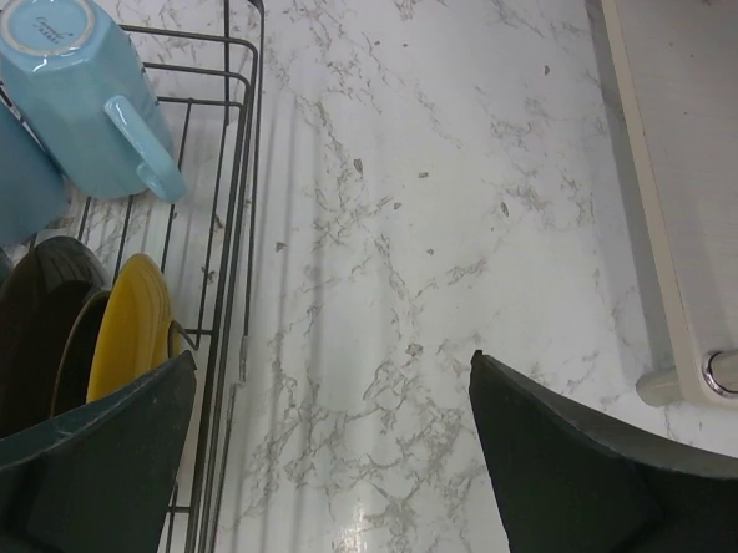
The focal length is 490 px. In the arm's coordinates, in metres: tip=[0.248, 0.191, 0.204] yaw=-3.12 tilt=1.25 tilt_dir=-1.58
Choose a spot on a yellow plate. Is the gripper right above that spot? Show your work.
Yellow plate: pixel (137, 316)
Going straight down, the gripper lands at: (309, 439)
Error right in the picture ≈ -0.079 m
Error up in the picture ≈ 0.036 m
Picture right, in the arm's axes = (cos(yaw), sin(yaw)) = (cos(-3.12), sin(-3.12)) = (-1.000, -0.022)
Picture up, in the arm's axes = (-sin(yaw), cos(yaw)) = (0.022, -1.000)
Move = error right × picture right + error up × picture up = -0.079 × (-1.000, -0.022) + 0.036 × (0.022, -1.000) = (0.080, -0.034) m
New position = tip + move = (0.248, 0.191) + (0.080, -0.034) = (0.328, 0.157) m
Distance to move = √(0.080² + (-0.034)²) = 0.087 m
Lined up (within 0.02 m)? 0.087 ≥ 0.02, so no
